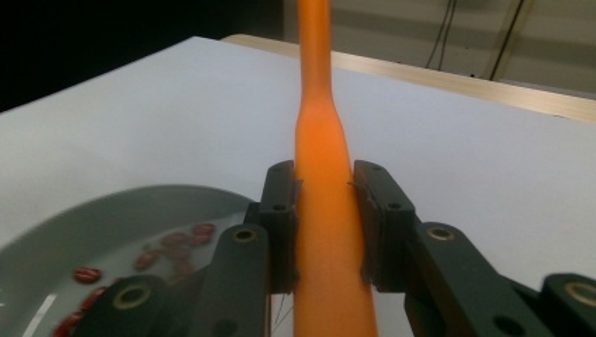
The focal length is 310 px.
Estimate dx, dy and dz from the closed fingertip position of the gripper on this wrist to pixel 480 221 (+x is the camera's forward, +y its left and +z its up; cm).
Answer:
(9.7, -11.7, -3.0)

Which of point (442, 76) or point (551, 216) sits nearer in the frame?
point (551, 216)

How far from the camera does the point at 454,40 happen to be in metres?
1.242

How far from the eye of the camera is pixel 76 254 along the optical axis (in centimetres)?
19.3

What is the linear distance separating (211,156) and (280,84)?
0.496 ft

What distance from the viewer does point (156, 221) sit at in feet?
0.703

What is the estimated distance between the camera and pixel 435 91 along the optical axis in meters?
0.350

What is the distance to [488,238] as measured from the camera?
0.199 metres

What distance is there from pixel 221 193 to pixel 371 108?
194 mm

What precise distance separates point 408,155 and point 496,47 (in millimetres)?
1242

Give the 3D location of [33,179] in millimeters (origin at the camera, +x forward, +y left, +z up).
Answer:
(267, 233, -10)

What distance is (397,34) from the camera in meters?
1.336

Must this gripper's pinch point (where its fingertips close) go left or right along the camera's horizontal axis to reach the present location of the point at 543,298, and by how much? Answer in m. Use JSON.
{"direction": "right", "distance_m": 0.038}

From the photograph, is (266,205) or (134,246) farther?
(134,246)

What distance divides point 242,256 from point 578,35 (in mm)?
1474

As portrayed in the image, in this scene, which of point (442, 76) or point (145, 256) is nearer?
point (145, 256)

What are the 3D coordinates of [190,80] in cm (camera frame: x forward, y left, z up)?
(40.6, 14.3, 11.6)

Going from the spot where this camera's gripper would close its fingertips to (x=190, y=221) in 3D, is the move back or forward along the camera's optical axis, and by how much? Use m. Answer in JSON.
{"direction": "forward", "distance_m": 0.106}

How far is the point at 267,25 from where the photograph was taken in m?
1.207

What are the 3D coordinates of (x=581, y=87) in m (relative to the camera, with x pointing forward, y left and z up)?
(1.123, -1.049, 0.296)

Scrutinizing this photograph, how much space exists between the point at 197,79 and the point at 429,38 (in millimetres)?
1187

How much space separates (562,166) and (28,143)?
496 mm

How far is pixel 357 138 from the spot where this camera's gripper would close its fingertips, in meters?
0.187

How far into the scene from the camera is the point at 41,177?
26.8 cm

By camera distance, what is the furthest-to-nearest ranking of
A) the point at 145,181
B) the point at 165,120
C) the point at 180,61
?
the point at 180,61
the point at 165,120
the point at 145,181

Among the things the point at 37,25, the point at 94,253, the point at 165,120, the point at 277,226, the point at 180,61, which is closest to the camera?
the point at 277,226

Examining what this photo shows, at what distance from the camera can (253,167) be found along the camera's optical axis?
264 millimetres
